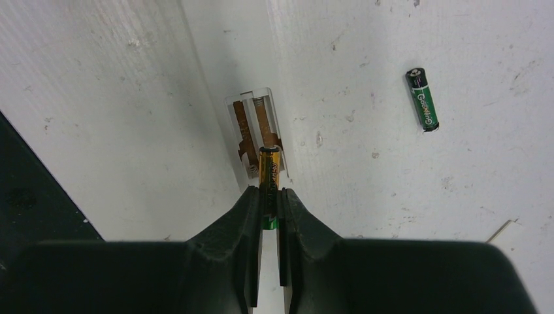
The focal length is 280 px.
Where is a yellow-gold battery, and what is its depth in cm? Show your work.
Location: (270, 153)
Endpoints: (269, 147), (269, 229)
Size in the image = 229 - 147 = 82 px
Real size ≈ 4.2 cm
Distance = focal length × real size / size in the image = 280 × 4.2 / 82 = 14.3 cm
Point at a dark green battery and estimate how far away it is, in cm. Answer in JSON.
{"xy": [416, 78], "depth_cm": 16.4}
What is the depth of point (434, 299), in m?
0.030
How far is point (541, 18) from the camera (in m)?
0.169
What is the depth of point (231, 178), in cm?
18.4
